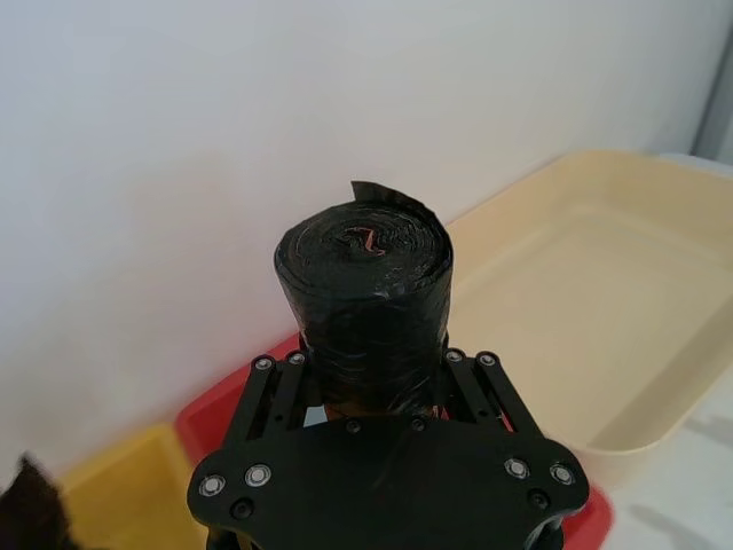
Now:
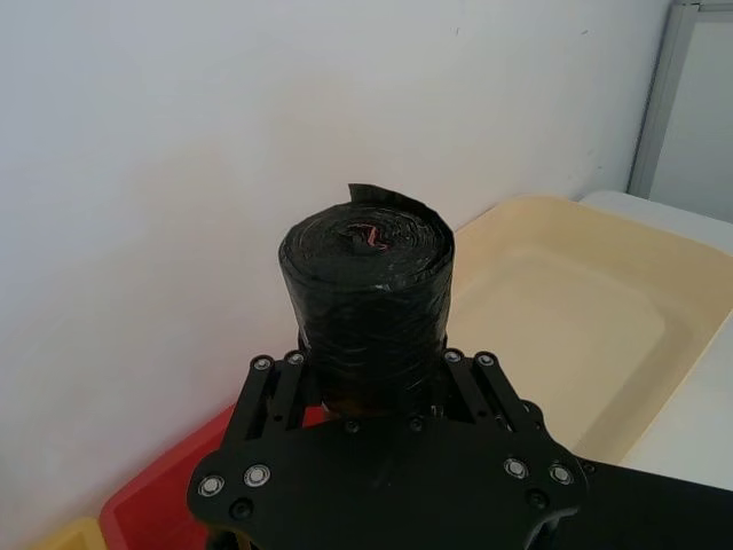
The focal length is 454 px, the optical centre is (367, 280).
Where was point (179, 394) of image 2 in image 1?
[248, 316]
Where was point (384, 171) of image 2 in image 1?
[454, 108]
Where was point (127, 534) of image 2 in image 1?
[199, 442]
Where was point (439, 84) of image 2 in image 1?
[514, 20]
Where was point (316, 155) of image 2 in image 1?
[393, 82]
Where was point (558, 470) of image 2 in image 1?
on the gripper
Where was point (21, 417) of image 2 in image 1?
[109, 318]
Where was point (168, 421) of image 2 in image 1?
[236, 342]
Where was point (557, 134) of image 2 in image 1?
[623, 89]
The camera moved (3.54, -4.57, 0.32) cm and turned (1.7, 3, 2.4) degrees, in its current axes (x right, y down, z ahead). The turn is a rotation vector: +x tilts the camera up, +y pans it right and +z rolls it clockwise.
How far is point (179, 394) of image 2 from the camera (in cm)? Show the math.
In image 1: (248, 316)
Lens distortion: small
Without the rotation = (248, 316) rotated by (-1.7, -3, -2.4) degrees = (224, 336)
Disparity in y = 336 - 394 = -58 px
Pixels from centre = 336 - 280 = 56 px
Depth = (focal length * move down - pixels from centre * move ahead) / disparity = (454 * (-4.57) - 56 * 0.32) / (-58) = (-2074.78 - 17.92) / (-58) = -2092.7 / (-58) = 36.1 cm
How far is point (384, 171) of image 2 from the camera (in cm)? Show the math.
In image 1: (454, 108)
Lens distortion: small
Without the rotation = (454, 108) rotated by (-1.7, -3, -2.4) degrees = (422, 122)
Disparity in y = 122 - 171 = -49 px
Pixels from centre = 122 - 280 = -158 px
Depth = (focal length * move down - pixels from centre * move ahead) / disparity = (454 * (-4.57) - (-158) * 0.32) / (-49) = (-2074.78 - (-50.56)) / (-49) = -2024.22 / (-49) = 41.3 cm
